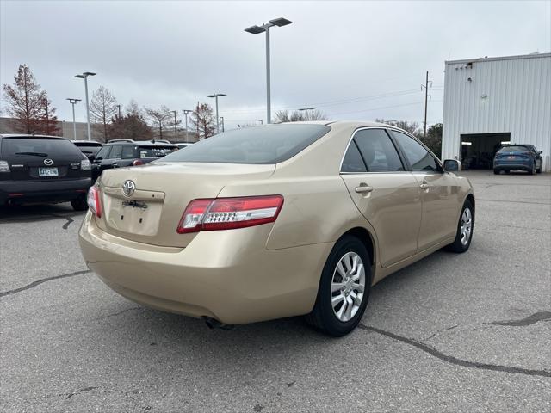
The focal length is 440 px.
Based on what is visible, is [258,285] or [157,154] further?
[157,154]

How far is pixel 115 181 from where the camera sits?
294 centimetres

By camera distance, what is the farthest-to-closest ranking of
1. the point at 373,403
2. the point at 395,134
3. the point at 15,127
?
the point at 15,127
the point at 395,134
the point at 373,403

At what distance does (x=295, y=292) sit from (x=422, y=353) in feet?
3.19

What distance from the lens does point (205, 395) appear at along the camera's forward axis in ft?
7.91

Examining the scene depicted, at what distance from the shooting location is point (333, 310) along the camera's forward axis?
116 inches

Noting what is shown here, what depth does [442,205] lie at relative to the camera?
452 cm

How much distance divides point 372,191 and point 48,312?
2756mm

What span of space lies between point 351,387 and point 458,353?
0.86 m

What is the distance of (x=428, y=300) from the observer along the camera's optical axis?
12.5ft

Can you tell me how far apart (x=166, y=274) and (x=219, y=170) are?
0.70 m

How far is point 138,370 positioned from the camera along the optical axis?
2666mm

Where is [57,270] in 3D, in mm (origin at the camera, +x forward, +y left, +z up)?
(4660, 2327, -684)

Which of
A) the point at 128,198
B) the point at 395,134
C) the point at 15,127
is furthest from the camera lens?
the point at 15,127

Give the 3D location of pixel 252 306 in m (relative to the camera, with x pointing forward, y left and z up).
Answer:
(2.48, 0.13, -0.57)

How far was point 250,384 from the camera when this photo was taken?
8.26 feet

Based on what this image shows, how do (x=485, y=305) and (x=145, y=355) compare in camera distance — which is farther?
(x=485, y=305)

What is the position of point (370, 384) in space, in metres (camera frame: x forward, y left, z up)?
(2.50, -0.55, -1.02)

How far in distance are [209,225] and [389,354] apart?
146 cm

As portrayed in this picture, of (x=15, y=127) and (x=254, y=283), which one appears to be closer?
(x=254, y=283)

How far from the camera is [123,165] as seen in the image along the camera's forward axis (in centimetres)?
1028

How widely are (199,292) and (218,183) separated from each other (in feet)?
2.01

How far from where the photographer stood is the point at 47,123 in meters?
39.2
